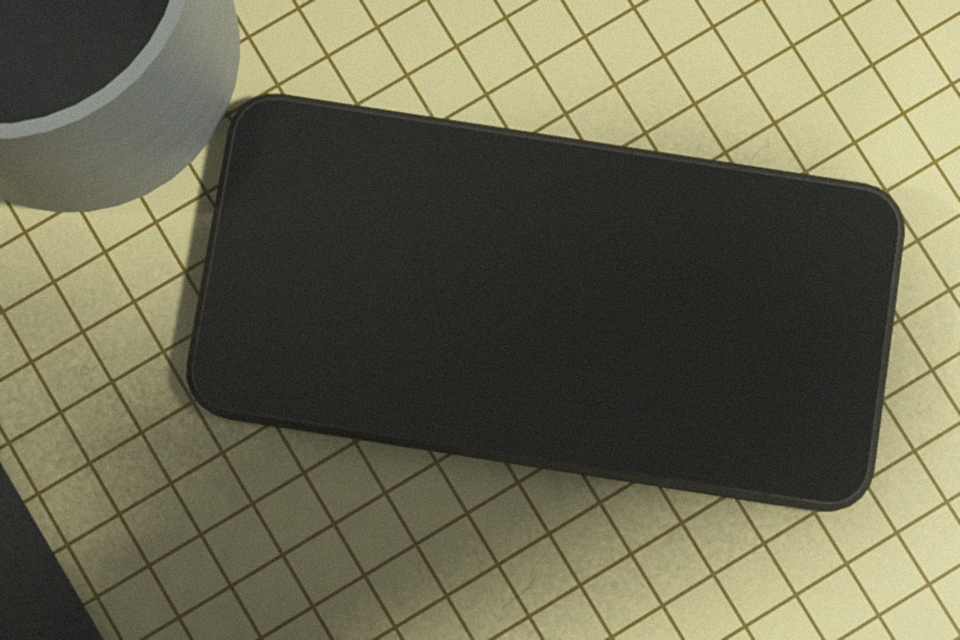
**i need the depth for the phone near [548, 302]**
450 mm.

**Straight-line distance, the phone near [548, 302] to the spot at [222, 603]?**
101 mm.

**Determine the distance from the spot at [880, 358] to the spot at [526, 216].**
87 mm.

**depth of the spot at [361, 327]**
449 mm.

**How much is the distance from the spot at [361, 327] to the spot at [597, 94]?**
79 mm.

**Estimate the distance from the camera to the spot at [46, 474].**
453 mm.

